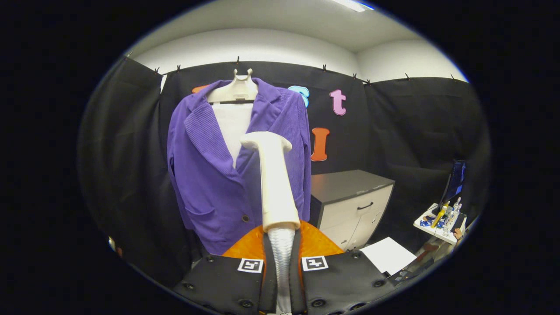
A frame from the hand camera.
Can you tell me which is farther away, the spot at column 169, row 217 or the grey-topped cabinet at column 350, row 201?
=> spot at column 169, row 217
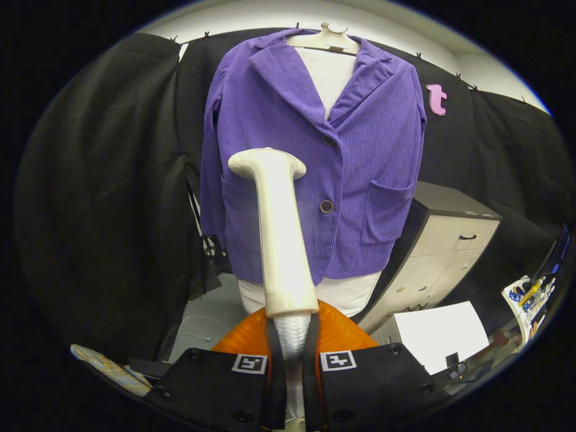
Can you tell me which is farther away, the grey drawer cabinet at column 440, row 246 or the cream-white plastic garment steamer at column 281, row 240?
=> grey drawer cabinet
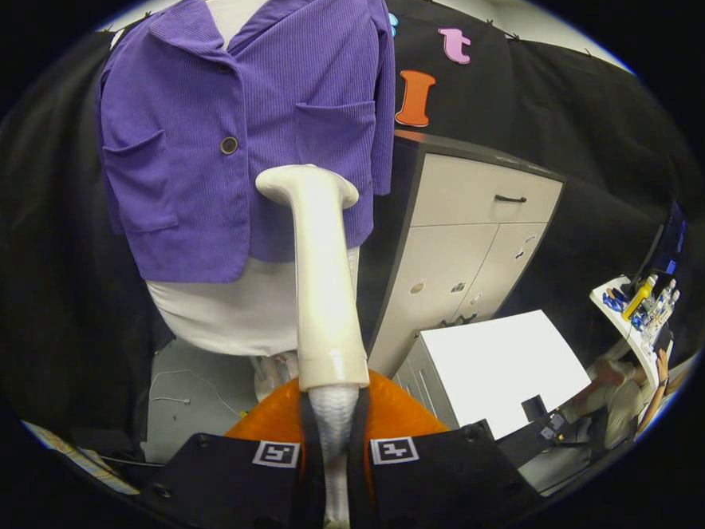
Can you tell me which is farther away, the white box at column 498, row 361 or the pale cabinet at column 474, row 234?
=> white box
